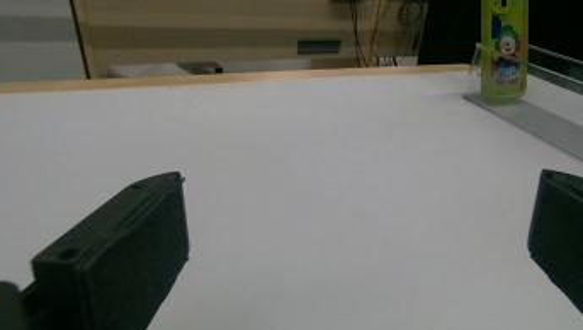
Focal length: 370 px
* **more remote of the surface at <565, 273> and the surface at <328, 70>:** The surface at <328, 70>.
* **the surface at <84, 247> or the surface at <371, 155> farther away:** The surface at <371, 155>.
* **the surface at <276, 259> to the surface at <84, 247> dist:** 17 cm.
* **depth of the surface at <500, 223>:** 26 cm.
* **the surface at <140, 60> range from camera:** 142 cm.
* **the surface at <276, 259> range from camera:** 22 cm.
